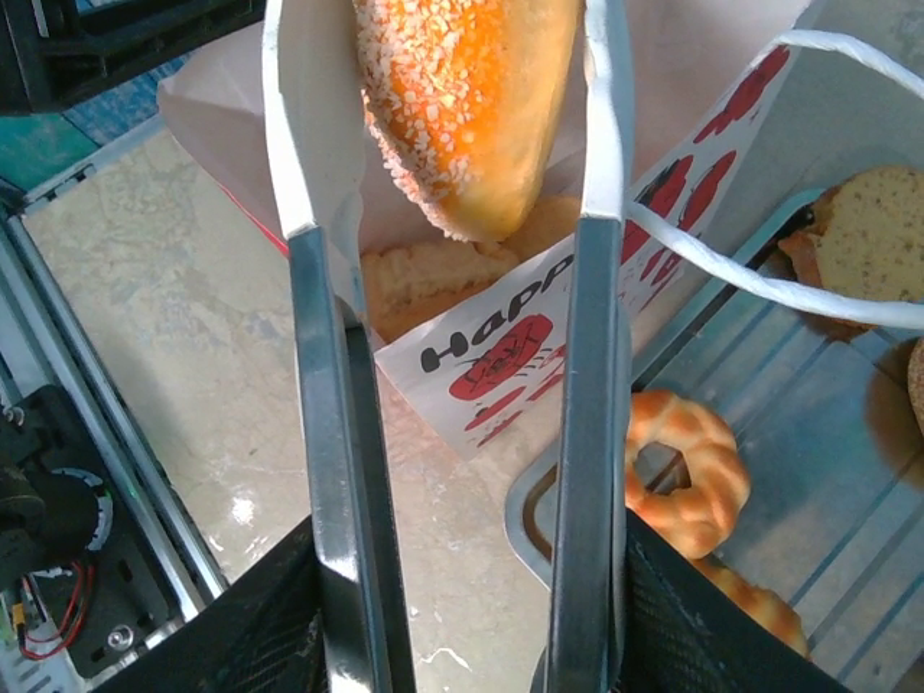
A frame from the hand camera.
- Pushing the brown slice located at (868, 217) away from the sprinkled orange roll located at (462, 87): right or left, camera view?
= right
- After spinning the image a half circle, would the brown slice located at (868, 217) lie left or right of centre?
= left
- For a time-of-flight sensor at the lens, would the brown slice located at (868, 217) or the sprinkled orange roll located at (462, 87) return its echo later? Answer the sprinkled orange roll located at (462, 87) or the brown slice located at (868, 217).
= the brown slice
